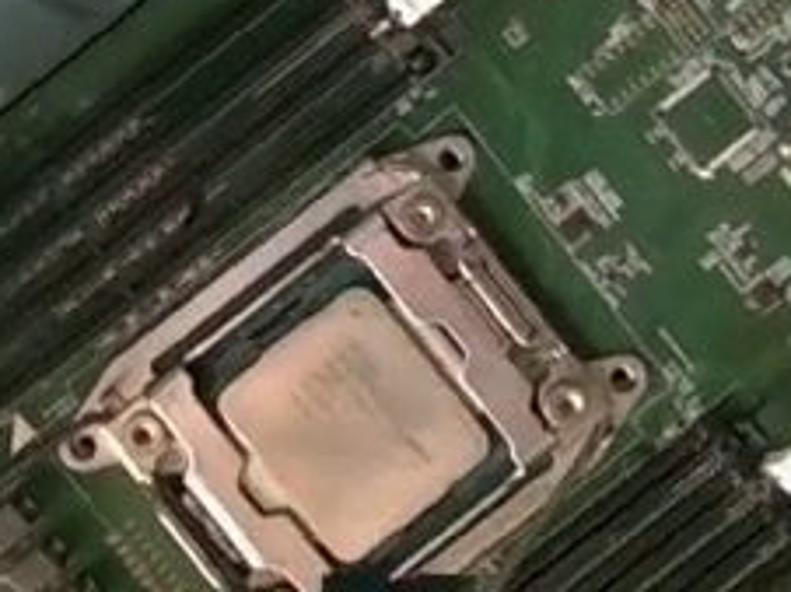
- Depth reading at the silver cpu cover @ (491, 303) (mm)?
= 272
- What does the pale silver-beige cpu @ (341, 422) measure across (mm)?
= 42
